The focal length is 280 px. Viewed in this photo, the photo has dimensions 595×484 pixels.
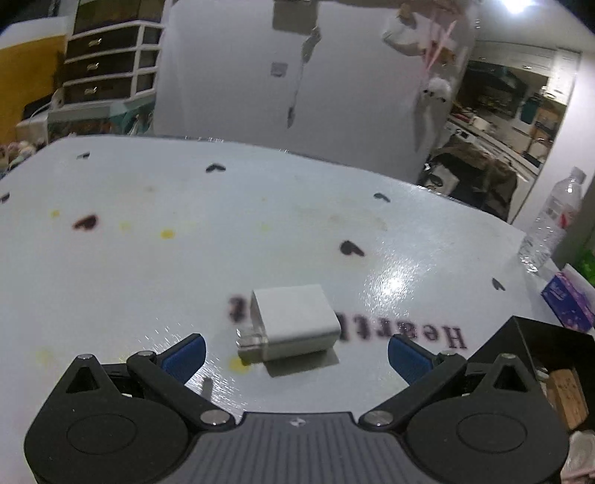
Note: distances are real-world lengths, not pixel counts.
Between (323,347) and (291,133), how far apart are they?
958mm

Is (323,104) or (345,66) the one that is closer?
(345,66)

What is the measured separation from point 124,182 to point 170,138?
18.4cm

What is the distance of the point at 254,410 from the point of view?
6.02 inches

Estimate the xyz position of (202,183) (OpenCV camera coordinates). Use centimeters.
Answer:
(-12.1, -11.3, 33.1)

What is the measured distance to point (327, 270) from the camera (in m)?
0.260

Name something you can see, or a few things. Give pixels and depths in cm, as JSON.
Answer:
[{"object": "white table", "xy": [186, 261], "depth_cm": 22.9}, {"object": "white charger block", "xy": [294, 317], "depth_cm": 17.7}]

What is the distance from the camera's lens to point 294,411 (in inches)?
6.21

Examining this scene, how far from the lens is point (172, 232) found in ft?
0.823

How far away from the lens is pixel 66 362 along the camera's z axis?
13.3cm

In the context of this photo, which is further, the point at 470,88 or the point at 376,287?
the point at 470,88

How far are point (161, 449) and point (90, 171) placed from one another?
1.386 feet

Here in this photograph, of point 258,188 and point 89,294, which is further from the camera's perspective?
point 258,188

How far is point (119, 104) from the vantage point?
0.625 m

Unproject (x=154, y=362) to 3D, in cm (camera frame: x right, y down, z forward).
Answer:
(-5.4, 3.4, 9.1)

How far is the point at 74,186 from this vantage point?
0.895ft

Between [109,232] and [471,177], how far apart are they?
3.902 ft

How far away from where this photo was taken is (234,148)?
434 mm
